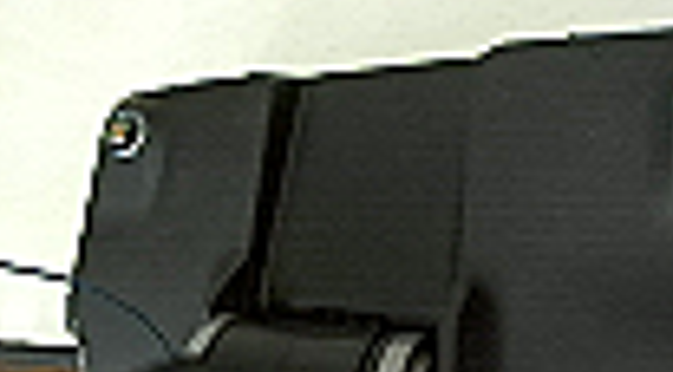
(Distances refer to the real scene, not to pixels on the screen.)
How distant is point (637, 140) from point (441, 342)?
199 millimetres

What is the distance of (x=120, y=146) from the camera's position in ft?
2.062

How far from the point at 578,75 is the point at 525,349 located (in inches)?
8.12

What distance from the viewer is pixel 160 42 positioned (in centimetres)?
100.8

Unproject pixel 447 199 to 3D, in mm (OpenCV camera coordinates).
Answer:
(93, 11, 501)

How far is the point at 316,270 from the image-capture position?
535 millimetres

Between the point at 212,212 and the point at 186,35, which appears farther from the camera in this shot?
the point at 186,35

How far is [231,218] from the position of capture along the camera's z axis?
55.5 centimetres

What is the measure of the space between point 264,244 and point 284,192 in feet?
0.186

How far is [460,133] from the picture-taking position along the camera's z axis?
0.519 m

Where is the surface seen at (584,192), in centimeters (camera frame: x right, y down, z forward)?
(17.7, 0.5, 43.1)

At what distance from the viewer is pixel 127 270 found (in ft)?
1.961

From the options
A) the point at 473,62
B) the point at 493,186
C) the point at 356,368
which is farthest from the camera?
the point at 473,62

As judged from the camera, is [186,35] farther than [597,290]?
Yes

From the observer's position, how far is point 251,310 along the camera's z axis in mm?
533

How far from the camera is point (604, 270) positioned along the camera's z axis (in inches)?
16.33

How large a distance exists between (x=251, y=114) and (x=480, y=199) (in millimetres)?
244

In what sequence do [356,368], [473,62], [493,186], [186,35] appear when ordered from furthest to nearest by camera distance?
[186,35]
[473,62]
[493,186]
[356,368]

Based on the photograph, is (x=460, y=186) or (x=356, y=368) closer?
(x=356, y=368)

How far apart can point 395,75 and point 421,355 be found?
28.8cm

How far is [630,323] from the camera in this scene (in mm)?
403

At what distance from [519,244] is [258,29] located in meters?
0.620

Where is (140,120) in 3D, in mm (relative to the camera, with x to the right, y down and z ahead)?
(-210, -70, 623)
